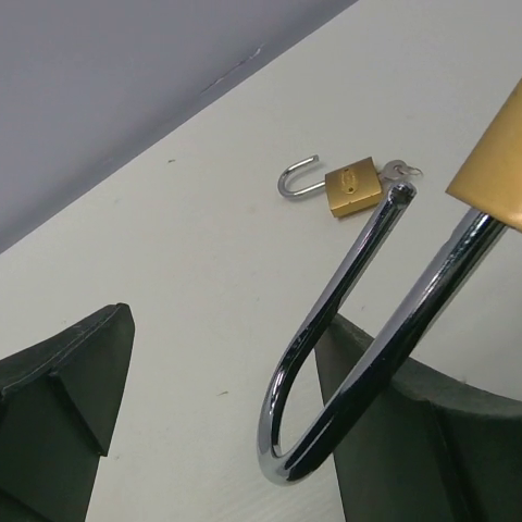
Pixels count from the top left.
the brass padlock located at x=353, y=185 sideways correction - 93 mm to the right
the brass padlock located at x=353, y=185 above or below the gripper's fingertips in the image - above
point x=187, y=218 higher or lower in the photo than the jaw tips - higher
